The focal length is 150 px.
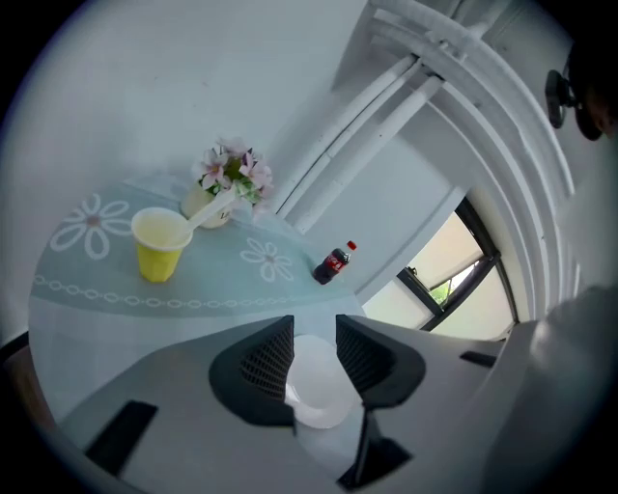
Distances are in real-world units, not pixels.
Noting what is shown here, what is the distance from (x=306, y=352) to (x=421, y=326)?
5.543ft

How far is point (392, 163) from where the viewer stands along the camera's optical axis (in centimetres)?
73.1

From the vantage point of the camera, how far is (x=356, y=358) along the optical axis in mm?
71

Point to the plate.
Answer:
[315, 390]

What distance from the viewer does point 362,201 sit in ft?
2.670

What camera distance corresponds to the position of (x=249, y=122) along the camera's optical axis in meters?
0.517

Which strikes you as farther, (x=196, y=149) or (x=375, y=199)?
(x=375, y=199)

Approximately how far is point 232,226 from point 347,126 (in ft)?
2.226

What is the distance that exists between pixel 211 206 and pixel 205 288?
0.417 feet

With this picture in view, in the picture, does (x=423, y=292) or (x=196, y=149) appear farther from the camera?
(x=423, y=292)

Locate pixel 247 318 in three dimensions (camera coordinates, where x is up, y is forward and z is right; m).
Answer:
(-0.112, 0.206, -0.098)

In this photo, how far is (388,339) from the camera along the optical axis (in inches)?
2.27

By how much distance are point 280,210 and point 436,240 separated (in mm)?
1420

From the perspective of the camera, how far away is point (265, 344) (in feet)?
0.206

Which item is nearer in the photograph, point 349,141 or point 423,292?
point 349,141

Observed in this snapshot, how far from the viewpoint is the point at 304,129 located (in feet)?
2.293

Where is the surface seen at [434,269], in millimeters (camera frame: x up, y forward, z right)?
(-235, 1276, 1317)

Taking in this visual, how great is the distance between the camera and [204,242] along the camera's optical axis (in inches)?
9.99
